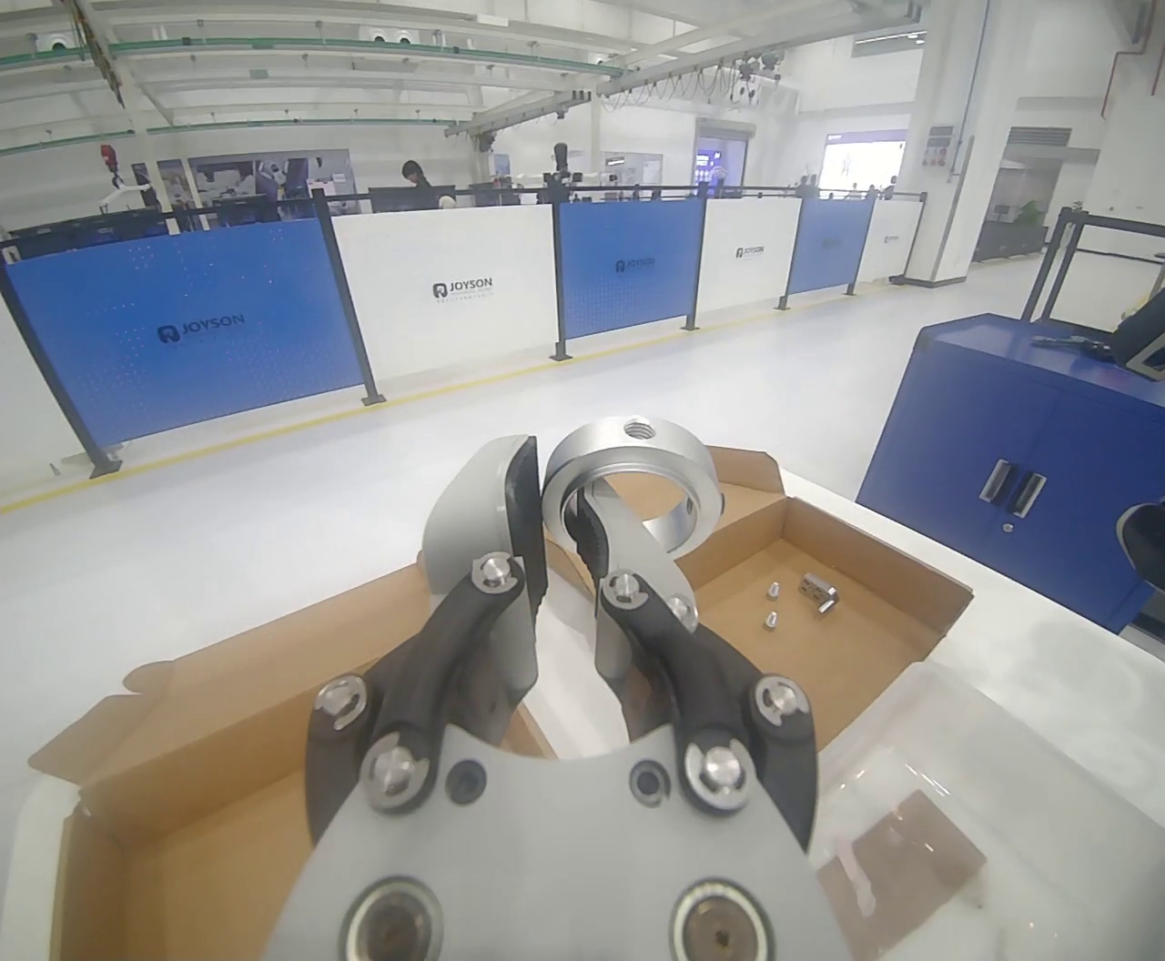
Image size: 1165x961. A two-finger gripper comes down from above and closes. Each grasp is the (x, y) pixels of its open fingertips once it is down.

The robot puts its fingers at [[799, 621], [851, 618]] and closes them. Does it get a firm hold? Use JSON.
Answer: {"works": false, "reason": "slips"}

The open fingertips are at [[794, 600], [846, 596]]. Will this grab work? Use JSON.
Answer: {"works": true}

